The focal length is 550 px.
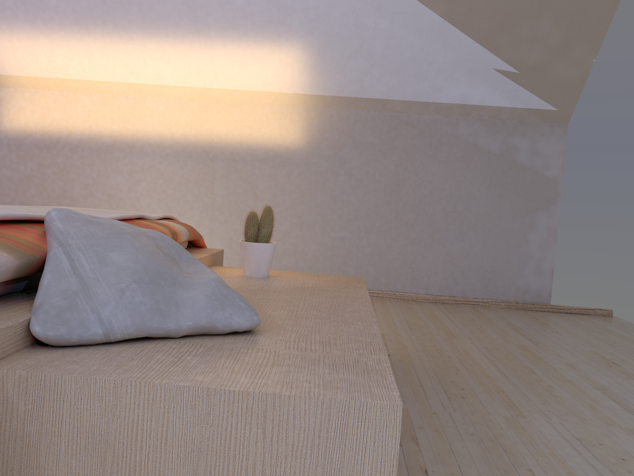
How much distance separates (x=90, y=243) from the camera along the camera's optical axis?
1165 millimetres

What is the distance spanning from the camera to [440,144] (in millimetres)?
3631

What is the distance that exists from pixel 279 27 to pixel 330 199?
1.12 metres

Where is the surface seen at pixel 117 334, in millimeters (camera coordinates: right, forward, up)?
(-367, 1009, -177)

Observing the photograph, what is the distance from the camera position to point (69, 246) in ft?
3.73

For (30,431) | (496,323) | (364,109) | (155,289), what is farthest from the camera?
(364,109)

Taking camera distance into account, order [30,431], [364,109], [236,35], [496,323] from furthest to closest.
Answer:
[364,109] → [236,35] → [496,323] → [30,431]

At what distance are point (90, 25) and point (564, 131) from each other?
308 centimetres

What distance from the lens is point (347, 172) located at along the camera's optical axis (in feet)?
12.0

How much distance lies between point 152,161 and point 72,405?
10.1 feet

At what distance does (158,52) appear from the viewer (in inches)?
136

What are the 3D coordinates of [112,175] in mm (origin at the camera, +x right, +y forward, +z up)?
(-1396, 3745, 429)

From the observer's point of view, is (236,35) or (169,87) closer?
(236,35)

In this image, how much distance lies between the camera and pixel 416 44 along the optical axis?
3.28 m

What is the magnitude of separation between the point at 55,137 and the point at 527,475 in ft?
11.7

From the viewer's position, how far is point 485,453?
138 cm

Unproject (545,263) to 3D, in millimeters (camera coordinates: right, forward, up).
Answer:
(1517, 3642, -166)

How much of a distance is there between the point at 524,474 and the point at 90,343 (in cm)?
101

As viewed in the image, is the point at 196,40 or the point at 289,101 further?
the point at 289,101

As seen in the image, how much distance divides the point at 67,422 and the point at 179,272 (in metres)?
0.44

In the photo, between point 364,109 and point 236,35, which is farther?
point 364,109

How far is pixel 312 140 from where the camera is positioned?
3669 mm

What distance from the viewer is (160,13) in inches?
129
